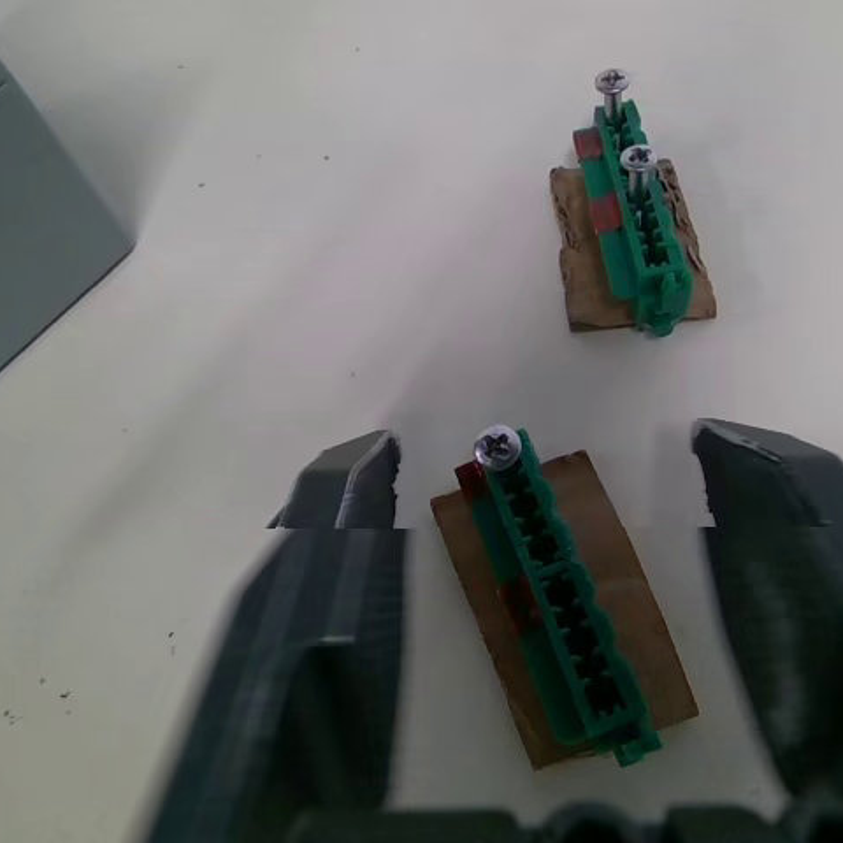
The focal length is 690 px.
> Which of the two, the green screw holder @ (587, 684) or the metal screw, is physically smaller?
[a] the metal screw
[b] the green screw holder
a
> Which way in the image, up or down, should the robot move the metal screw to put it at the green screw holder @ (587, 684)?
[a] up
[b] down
b
